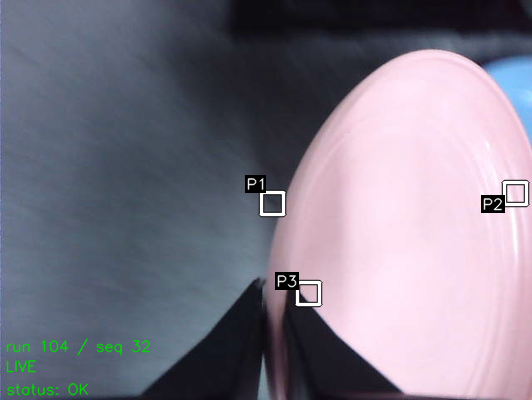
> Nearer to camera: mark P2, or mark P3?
mark P3
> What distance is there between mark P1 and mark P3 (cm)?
approx. 11.0 cm
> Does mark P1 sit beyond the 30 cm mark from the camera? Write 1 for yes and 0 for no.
0
